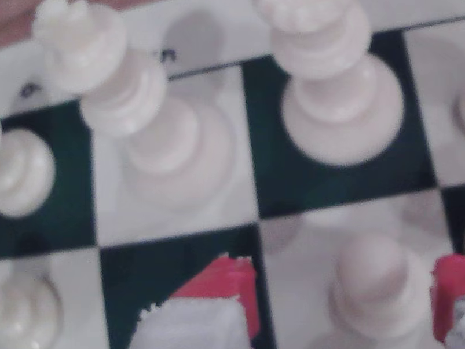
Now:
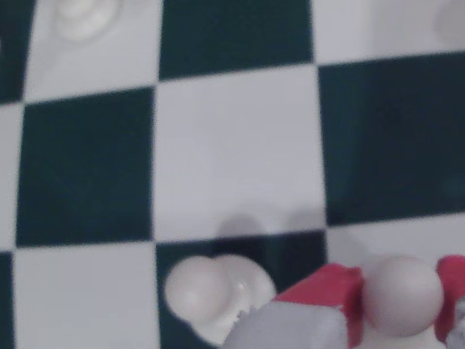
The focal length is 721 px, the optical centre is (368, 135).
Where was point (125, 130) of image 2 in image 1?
out of view
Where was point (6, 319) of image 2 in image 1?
out of view
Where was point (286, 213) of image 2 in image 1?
out of view
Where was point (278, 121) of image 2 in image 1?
out of view
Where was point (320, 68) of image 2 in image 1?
out of view
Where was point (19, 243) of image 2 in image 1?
out of view
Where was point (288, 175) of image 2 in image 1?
out of view
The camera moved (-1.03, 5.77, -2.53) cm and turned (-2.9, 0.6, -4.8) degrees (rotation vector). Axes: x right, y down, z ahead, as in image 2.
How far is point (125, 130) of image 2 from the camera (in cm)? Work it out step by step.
Match in image 1: out of view, so can't triangulate
Estimated depth ~ 15.3 cm
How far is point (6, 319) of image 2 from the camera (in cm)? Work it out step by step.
Match in image 1: out of view, so can't triangulate
Estimated depth ~ 13.9 cm
